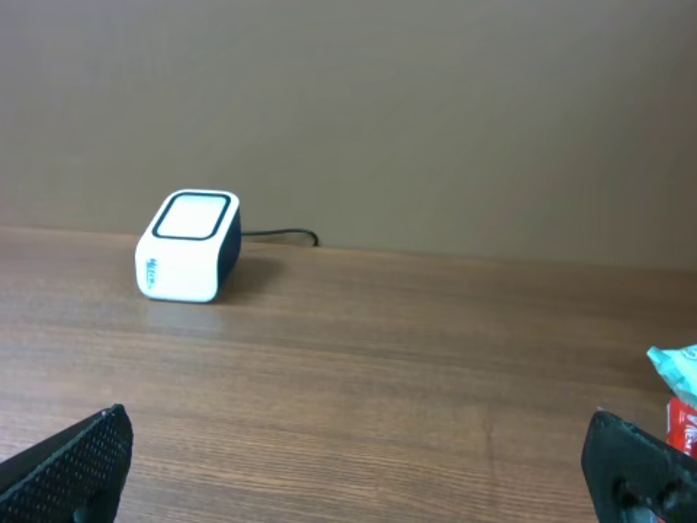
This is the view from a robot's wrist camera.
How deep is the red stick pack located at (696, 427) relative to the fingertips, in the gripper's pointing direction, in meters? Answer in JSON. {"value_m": 0.178}
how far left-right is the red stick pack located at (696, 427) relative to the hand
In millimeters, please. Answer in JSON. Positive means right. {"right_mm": 236}
